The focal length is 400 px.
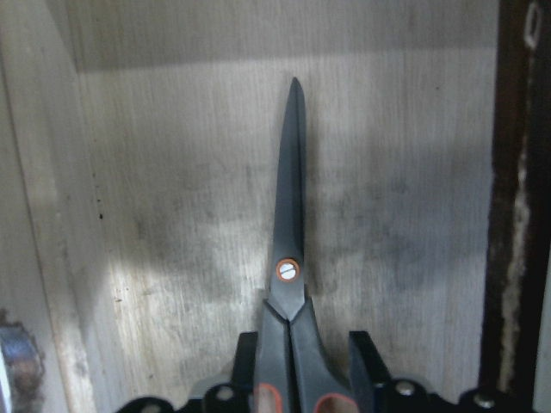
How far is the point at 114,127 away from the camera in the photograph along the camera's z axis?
6.54 inches

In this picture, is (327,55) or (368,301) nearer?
(327,55)

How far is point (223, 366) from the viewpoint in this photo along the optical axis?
0.19 meters

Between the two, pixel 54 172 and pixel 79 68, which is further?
pixel 79 68

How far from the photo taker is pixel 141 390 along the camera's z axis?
0.618 feet

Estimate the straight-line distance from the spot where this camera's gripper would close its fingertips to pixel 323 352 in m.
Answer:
0.02

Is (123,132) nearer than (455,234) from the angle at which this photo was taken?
Yes

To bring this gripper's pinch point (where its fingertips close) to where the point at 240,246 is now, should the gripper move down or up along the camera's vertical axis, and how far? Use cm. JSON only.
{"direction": "up", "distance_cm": 4.0}

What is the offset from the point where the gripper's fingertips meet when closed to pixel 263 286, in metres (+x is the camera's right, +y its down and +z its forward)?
(-0.019, -0.022, 0.025)

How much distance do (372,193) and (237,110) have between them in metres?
0.07

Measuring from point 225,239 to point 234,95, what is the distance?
0.06 metres

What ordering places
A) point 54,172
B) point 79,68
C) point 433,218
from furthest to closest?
point 433,218, point 79,68, point 54,172

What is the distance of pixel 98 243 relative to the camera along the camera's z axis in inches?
6.61

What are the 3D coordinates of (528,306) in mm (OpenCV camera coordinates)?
(64, 25, 102)

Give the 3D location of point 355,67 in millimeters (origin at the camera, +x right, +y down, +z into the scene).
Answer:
(34, -60, 172)

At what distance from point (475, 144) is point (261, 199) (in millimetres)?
102

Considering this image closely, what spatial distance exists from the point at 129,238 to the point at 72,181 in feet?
0.12

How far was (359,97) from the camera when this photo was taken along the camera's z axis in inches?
6.86

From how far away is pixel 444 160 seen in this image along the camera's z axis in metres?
0.18

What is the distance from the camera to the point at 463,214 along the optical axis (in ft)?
0.62

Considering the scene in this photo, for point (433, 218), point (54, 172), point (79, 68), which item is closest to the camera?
point (54, 172)

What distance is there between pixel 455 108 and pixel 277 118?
0.265 feet

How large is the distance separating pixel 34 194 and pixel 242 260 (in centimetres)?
8.6

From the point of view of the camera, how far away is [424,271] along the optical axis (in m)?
0.19

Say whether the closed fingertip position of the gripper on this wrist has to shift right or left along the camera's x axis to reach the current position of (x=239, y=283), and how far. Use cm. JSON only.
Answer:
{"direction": "left", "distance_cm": 2.9}

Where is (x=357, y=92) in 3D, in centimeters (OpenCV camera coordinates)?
(3.5, -5.0, 17.4)

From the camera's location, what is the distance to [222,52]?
165 millimetres
